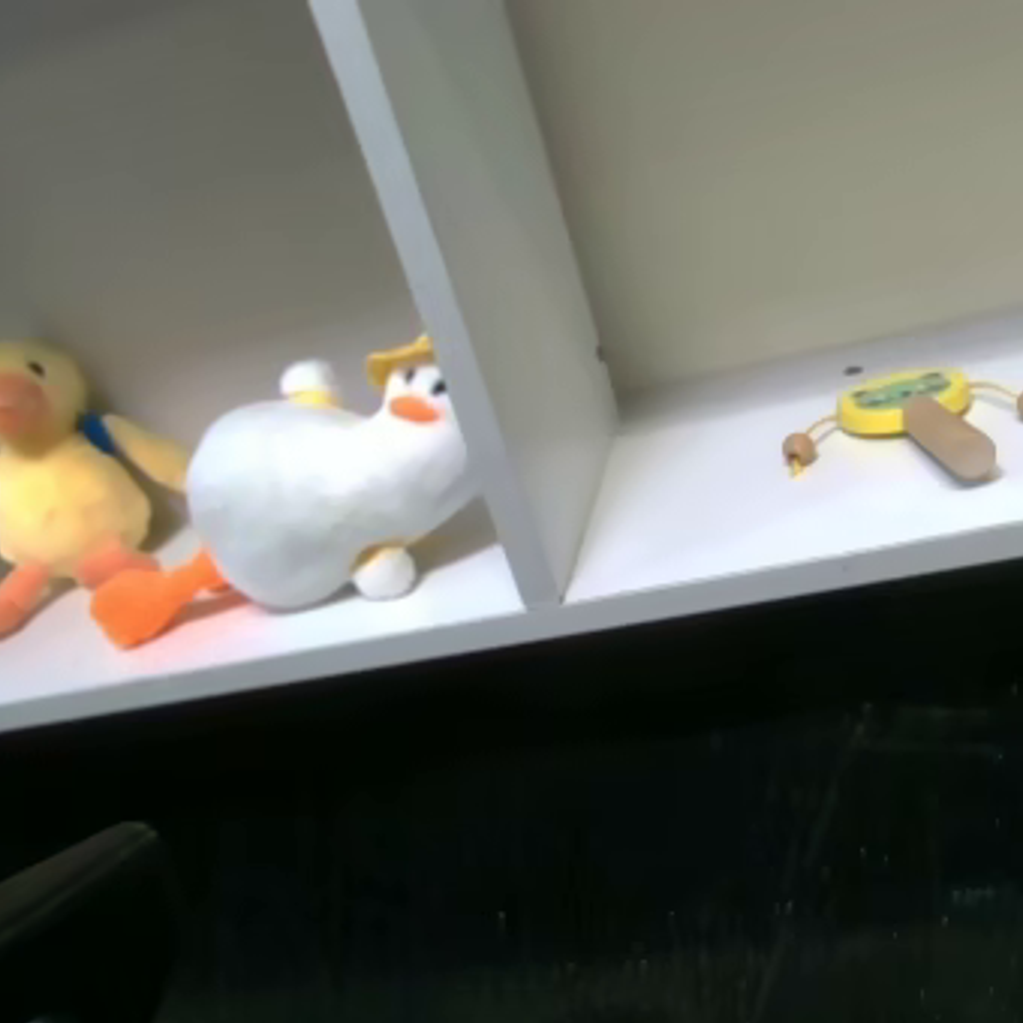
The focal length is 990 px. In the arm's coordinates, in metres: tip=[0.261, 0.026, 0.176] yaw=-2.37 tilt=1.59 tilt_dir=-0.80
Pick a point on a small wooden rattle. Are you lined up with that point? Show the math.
Small wooden rattle: pixel (916, 419)
Going straight down, the gripper lands: below the image
Error right in the image ≈ 0.075 m
Error up in the image ≈ 0.265 m
Image right, in the arm's axes = (cos(yaw), sin(yaw)) = (cos(-2.37), sin(-2.37)) = (-0.717, -0.697)
Image up, in the arm's axes = (-sin(yaw), cos(yaw)) = (0.697, -0.717)
Move = error right · image right + error up · image up = 0.075 · (-0.717, -0.697) + 0.265 · (0.697, -0.717) = (0.131, -0.242) m
Target = tip + move = (0.261, 0.026) + (0.131, -0.242) = (0.392, -0.216) m
Length of the move = √(0.131² + (-0.242)²) = 0.275 m
Lined up (within 0.02 m)? 0.275 ≥ 0.02, so no
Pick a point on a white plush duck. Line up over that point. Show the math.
White plush duck: pixel (308, 491)
Going straight down, the gripper lands: below the image
Error right in the image ≈ -0.134 m
Error up in the image ≈ 0.234 m
Image right, in the arm's axes = (cos(yaw), sin(yaw)) = (cos(-2.37), sin(-2.37)) = (-0.717, -0.697)
Image up, in the arm's axes = (-sin(yaw), cos(yaw)) = (0.697, -0.717)
Move = error right · image right + error up · image up = -0.134 · (-0.717, -0.697) + 0.234 · (0.697, -0.717) = (0.259, -0.074) m
Target = tip + move = (0.261, 0.026) + (0.259, -0.074) = (0.520, -0.048) m
Length of the move = √(0.259² + (-0.074)²) = 0.269 m
Lined up to begin with (within 0.02 m)? 0.269 ≥ 0.02, so no
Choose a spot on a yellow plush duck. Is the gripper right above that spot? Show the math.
Yellow plush duck: pixel (25, 479)
Going straight down, the gripper lands: below the image
Error right in the image ≈ -0.291 m
Error up in the image ≈ 0.313 m
Image right, in the arm's axes = (cos(yaw), sin(yaw)) = (cos(-2.37), sin(-2.37)) = (-0.717, -0.697)
Image up, in the arm's axes = (-sin(yaw), cos(yaw)) = (0.697, -0.717)
Move = error right · image right + error up · image up = -0.291 · (-0.717, -0.697) + 0.313 · (0.697, -0.717) = (0.427, -0.022) m
Target = tip + move = (0.261, 0.026) + (0.427, -0.022) = (0.688, 0.004) m
Length of the move = √(0.427² + (-0.022)²) = 0.428 m
Lined up (within 0.02 m)? 0.428 ≥ 0.02, so no
